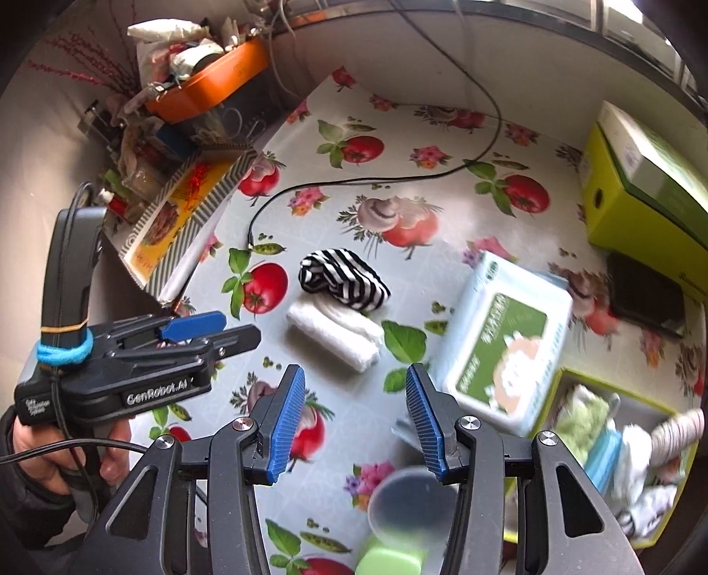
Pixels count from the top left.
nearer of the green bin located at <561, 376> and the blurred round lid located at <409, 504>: The blurred round lid.
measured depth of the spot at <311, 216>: 0.340 m.
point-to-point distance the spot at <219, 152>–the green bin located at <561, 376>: 0.688 m.
